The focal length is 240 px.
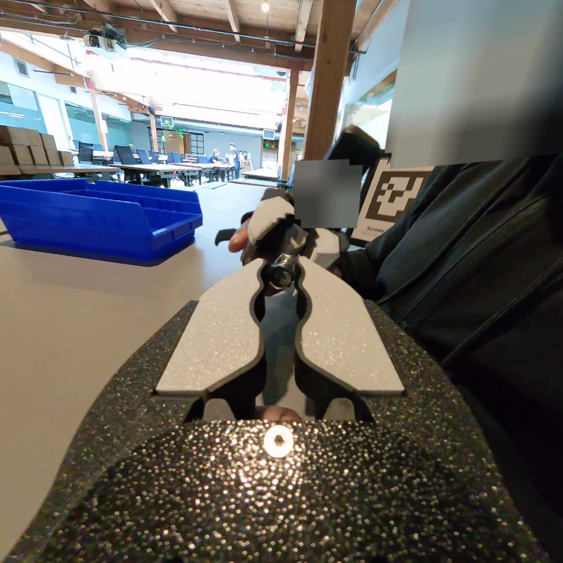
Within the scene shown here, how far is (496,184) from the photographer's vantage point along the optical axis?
205 mm

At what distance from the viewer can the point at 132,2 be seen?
4.37m

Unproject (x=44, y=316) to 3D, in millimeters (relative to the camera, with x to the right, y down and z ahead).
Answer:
(-265, 39, 264)

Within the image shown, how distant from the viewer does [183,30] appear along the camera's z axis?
462.6 cm

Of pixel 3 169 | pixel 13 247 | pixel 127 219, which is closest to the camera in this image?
pixel 127 219

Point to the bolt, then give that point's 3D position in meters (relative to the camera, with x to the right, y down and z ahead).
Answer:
(281,271), at (0.000, -0.005, 0.126)

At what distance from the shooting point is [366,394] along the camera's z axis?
0.06 meters

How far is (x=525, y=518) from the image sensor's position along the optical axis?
0.12 meters

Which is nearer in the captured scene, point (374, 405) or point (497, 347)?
point (374, 405)

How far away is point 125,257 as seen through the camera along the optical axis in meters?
0.43

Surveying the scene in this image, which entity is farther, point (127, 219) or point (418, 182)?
point (418, 182)

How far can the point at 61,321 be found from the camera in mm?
260

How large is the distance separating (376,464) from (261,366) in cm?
3.9

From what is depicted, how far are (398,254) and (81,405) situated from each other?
13.29 inches

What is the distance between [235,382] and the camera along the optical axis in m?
0.07

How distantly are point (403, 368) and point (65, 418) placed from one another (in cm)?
22.6

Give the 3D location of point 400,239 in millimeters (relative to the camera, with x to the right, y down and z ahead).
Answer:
(185, -65, 369)

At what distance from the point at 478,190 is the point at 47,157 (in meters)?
3.20

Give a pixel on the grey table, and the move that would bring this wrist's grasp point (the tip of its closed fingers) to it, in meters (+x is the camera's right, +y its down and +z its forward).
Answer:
(91, 304), offset (-0.235, 0.038, 0.148)
